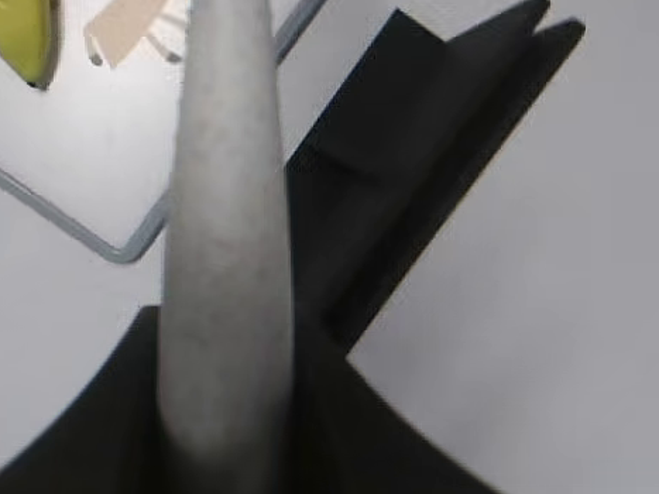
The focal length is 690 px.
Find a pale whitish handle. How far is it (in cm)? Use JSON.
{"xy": [225, 359], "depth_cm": 9.0}
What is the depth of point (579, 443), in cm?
36.8
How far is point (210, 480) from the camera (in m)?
0.087
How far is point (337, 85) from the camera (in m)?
0.350
